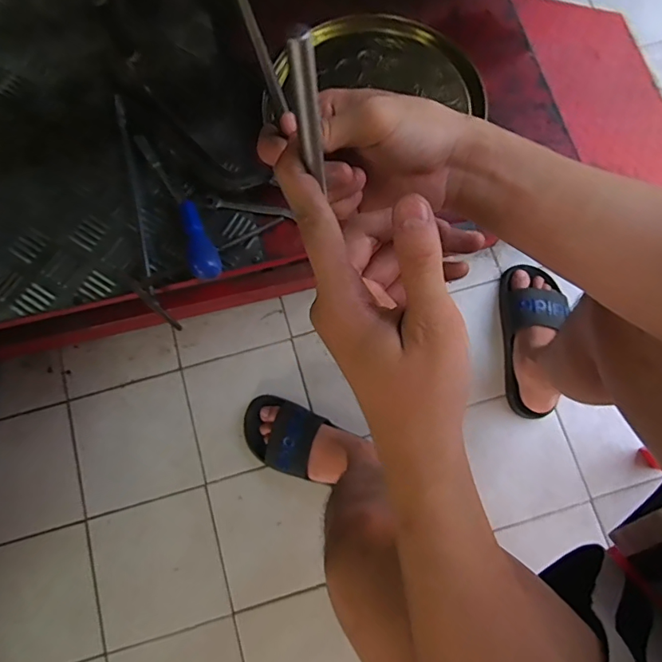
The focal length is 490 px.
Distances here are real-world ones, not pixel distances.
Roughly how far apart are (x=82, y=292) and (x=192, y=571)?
479 mm

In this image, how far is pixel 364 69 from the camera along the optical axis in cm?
60.2

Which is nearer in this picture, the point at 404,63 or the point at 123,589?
the point at 404,63

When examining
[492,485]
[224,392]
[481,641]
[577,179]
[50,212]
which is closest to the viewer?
[481,641]

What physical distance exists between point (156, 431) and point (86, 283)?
0.361 metres

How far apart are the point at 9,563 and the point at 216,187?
2.296ft

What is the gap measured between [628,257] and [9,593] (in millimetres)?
964

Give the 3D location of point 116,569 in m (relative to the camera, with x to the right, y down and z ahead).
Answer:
(-0.343, 0.380, 0.775)

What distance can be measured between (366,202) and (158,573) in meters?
0.708

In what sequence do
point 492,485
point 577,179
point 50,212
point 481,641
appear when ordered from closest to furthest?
point 481,641
point 577,179
point 50,212
point 492,485

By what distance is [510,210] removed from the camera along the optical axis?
297 millimetres

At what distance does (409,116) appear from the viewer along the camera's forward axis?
276 mm

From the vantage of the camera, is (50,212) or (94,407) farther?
(94,407)

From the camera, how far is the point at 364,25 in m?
0.622

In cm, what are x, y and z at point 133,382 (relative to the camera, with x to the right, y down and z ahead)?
(-34.5, 9.0, 84.9)

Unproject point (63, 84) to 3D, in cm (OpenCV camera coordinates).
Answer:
(-34.3, -31.6, 62.3)

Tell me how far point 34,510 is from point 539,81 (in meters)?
0.986

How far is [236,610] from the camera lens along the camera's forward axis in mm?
756

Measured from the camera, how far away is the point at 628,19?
1.037m

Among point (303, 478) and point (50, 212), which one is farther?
point (303, 478)

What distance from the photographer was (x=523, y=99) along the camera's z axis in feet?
1.959

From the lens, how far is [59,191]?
578 mm

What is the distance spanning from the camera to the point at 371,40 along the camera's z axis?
24.34 inches
